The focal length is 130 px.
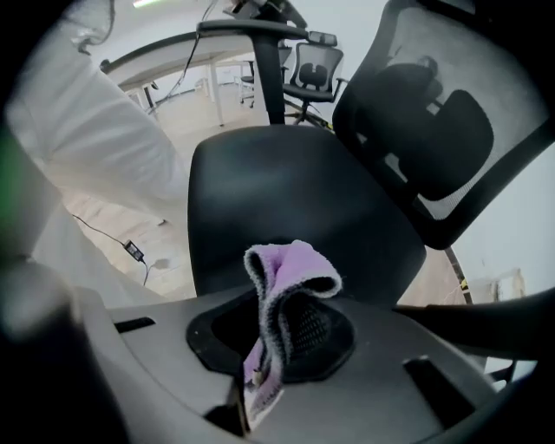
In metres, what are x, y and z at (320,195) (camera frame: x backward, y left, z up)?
(-0.236, -0.079, 0.046)

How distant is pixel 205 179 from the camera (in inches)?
9.22

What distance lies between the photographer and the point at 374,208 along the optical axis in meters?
0.242

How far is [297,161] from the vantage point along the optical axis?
0.271m

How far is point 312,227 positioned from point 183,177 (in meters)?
0.418

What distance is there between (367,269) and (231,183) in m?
0.276

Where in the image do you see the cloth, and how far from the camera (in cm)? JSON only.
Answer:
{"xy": [290, 271], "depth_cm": 8.6}

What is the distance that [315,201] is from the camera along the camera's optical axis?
0.229 m

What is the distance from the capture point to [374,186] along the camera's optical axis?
0.930ft

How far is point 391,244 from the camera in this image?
20.5 cm

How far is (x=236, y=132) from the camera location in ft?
0.958

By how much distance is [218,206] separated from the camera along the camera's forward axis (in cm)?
20.8

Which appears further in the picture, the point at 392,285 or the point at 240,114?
the point at 240,114

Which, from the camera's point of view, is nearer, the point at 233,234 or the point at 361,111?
the point at 233,234

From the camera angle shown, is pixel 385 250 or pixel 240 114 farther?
pixel 240 114

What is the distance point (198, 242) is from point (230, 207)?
7.5 centimetres

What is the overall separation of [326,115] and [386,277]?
193.3 centimetres

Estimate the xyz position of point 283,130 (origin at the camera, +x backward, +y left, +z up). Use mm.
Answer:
(-318, -15, 244)
